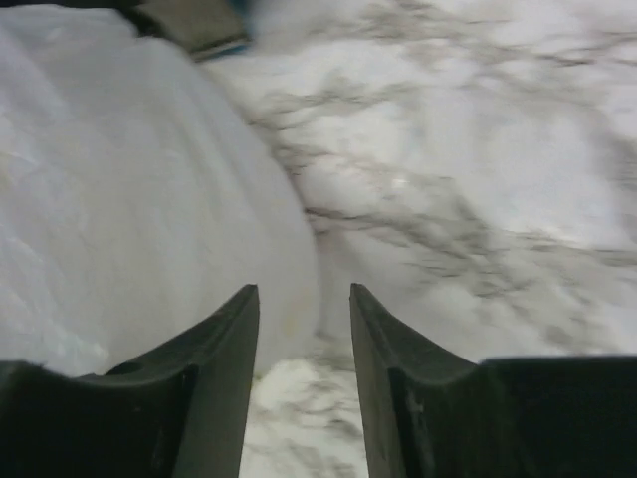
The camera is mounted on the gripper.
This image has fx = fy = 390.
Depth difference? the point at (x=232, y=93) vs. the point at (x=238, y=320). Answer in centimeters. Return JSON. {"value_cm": 24.6}
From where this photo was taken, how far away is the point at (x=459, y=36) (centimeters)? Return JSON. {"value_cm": 27.9}
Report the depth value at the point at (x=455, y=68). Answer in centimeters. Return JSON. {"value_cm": 28.1}
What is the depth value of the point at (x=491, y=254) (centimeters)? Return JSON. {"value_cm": 27.5}
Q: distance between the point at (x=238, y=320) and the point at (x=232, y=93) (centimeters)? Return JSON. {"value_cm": 29.6}
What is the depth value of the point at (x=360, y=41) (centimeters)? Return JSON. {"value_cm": 30.7}
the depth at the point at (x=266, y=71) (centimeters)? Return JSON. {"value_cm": 33.9}
